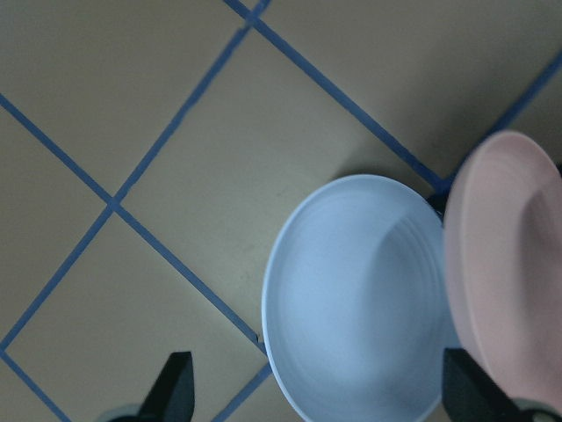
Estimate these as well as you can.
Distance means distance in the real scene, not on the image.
Q1. What distance is there between point (38, 314) and point (474, 159)? No need to be exact.
A1. 48 centimeters or so.

Q2. Tell me if point (411, 272) is beyond 30 centimeters from the camera.
A2. yes

Q3. What's the camera depth reading for point (474, 159)? No need to be exact.
A3. The camera is 28 centimeters from point (474, 159).

Q4. What is the Euclidean distance between point (230, 185) and point (197, 134)? No need to be exact.
A4. About 6 centimeters apart.

